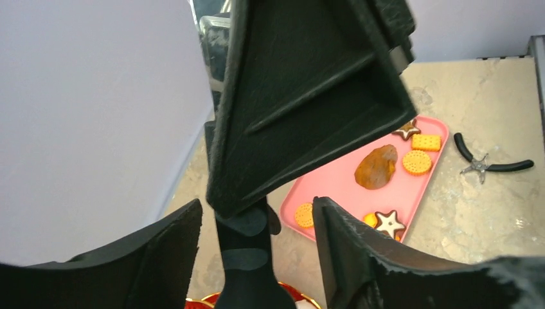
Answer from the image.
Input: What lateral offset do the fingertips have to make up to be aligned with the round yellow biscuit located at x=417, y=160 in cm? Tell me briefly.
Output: 26 centimeters right.
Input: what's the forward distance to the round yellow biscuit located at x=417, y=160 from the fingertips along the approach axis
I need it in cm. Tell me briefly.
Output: The round yellow biscuit located at x=417, y=160 is 24 centimeters ahead.
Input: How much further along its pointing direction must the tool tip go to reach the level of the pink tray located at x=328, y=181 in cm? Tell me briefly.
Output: The pink tray is 25 centimeters ahead.
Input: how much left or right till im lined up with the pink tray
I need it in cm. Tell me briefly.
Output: It comes to 11 centimeters right.
